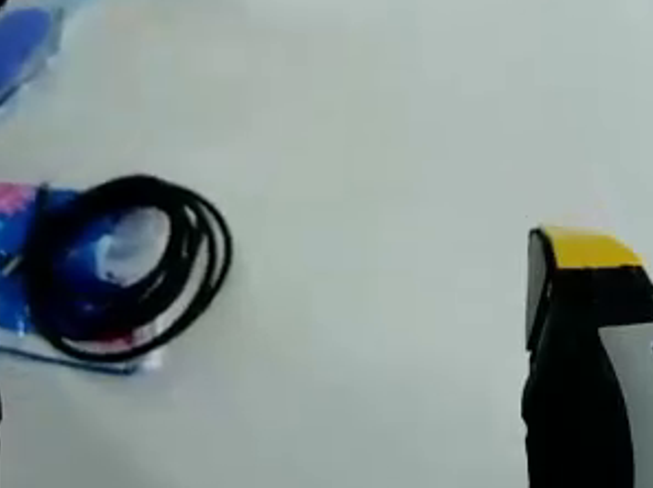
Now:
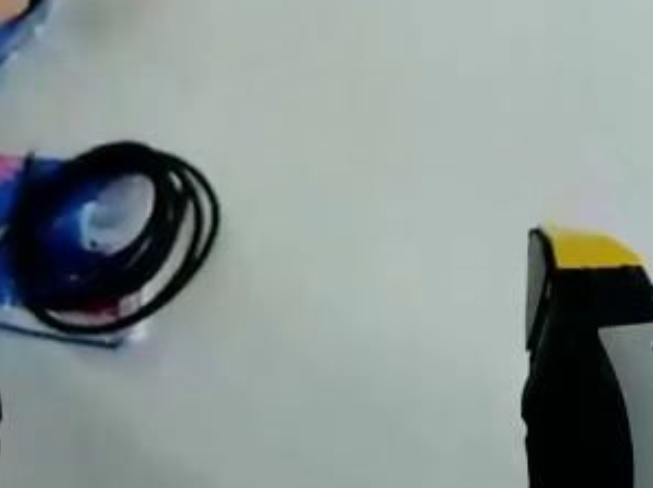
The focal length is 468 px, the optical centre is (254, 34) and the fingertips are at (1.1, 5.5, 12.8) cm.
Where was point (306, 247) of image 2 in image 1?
[316, 278]
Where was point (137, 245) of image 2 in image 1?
[152, 277]
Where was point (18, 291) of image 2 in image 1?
[32, 318]
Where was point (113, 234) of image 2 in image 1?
[128, 266]
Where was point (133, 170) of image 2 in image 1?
[146, 203]
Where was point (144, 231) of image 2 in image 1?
[159, 265]
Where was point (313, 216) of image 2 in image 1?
[322, 248]
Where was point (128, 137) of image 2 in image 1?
[142, 171]
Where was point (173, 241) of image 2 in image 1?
[188, 273]
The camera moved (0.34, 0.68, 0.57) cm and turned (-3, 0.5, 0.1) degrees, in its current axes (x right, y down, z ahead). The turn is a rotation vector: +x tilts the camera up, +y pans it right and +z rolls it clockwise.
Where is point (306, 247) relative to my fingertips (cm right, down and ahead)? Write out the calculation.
Match in image 1: (316, 278)
Lens distortion: too large to triangulate
Estimated depth: about 19.7 cm
Right of the camera: about 2.4 cm
Down from the camera: about 9.8 cm
Offset = (right, down, depth) - fingertips = (2.4, 9.8, 19.7) - (1.1, 5.5, 12.8) = (1.3, 4.3, 6.9) cm
Between the fingers? no
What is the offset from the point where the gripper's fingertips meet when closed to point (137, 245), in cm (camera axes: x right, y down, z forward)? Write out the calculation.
Match in image 1: (152, 277)
Lens distortion: too large to triangulate
Estimated depth: about 17.2 cm
Right of the camera: about -4.8 cm
Down from the camera: about 8.6 cm
Offset = (right, down, depth) - fingertips = (-4.8, 8.6, 17.2) - (1.1, 5.5, 12.8) = (-5.9, 3.1, 4.4) cm
Between the fingers? no
